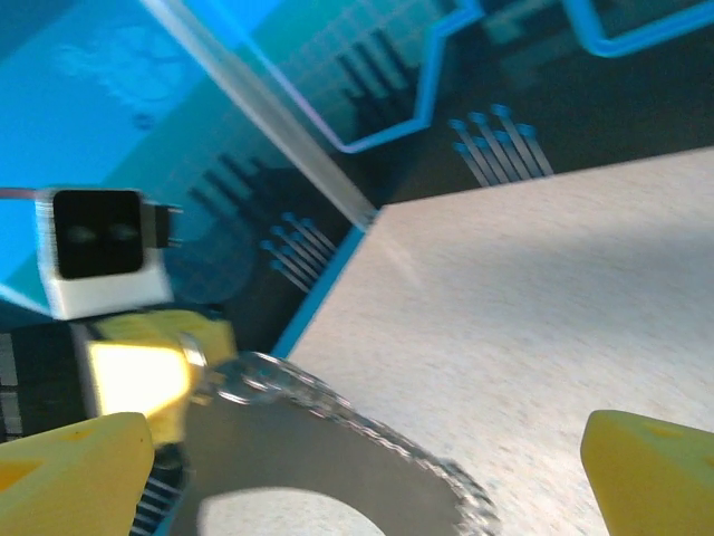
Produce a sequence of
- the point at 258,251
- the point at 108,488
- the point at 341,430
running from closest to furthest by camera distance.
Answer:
1. the point at 108,488
2. the point at 341,430
3. the point at 258,251

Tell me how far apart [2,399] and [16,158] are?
605 mm

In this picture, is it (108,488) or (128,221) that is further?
(128,221)

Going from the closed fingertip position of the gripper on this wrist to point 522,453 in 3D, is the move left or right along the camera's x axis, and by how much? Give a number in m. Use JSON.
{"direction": "right", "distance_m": 0.149}

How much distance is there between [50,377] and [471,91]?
57.0cm

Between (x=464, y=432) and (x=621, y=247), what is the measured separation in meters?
0.262

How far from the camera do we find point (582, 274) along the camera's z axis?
18.96 inches

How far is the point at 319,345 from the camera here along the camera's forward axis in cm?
74.2

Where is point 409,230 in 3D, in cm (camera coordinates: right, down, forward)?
(9.3, -7.5, 78.9)

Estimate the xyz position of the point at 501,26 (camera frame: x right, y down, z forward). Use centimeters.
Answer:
(16.3, -28.1, 49.3)

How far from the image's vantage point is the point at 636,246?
18.10 inches

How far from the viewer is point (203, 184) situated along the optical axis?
0.778 metres

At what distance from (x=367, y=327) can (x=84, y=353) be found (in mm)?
529

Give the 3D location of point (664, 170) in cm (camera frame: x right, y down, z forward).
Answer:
(35.2, -11.8, 49.7)

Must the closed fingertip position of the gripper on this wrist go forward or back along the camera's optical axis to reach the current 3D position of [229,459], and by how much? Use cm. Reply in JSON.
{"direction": "forward", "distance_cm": 5.6}

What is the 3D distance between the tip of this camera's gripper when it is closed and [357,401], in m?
0.516

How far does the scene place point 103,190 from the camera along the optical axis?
201mm

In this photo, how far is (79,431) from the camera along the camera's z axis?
8.2cm

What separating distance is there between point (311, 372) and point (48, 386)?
541 mm

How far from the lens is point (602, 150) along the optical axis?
1.796 feet

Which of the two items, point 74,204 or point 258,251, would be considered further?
point 258,251

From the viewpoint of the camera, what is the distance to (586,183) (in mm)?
568

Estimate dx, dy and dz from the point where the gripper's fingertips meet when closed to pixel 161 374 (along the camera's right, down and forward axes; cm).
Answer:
(-6.9, 0.1, 5.7)

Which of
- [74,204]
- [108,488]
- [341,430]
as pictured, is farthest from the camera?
[74,204]

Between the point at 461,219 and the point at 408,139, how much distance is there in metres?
0.159

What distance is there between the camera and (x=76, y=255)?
19.8cm

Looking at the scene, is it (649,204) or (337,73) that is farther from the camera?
(337,73)
